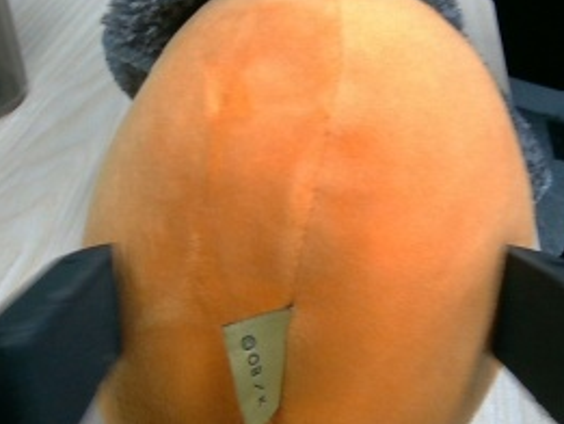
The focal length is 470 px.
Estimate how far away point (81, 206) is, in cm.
21.8
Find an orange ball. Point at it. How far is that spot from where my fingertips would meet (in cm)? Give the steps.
Where the fingertips would meet: pixel (303, 269), depth ≈ 11.4 cm
Orange ball: pixel (314, 195), depth ≈ 7.6 cm
Ahead = object depth - fingertip depth = 7.6 - 11.4 = -3.8 cm
Right of the fingertips ≈ -0.1 cm
Down from the fingertips ≈ -1.4 cm
Total distance = √(ahead² + right² + down²) = √((-3.8)² + (-0.1)² + (-1.4)²) = 4.1 cm
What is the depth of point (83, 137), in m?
0.25
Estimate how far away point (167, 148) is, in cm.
8.2
